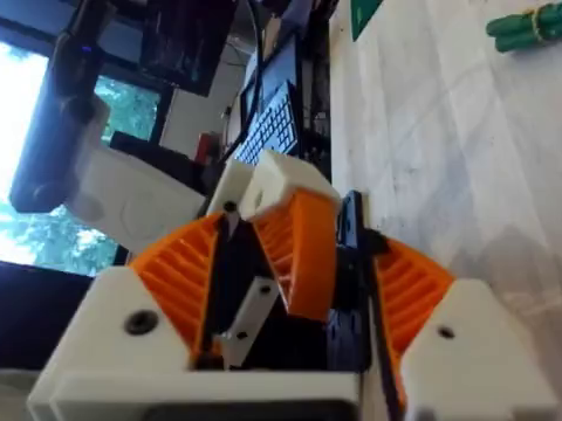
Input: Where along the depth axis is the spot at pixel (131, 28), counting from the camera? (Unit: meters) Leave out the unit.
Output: 2.754
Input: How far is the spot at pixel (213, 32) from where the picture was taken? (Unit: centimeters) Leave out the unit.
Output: 178.0
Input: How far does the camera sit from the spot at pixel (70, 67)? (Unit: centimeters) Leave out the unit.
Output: 27.4
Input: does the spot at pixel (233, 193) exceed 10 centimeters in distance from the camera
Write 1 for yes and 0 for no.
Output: 1
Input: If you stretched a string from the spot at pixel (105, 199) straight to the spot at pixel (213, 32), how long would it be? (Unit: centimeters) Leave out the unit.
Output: 166.8
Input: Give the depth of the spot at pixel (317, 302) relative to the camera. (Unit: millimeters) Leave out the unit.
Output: 161
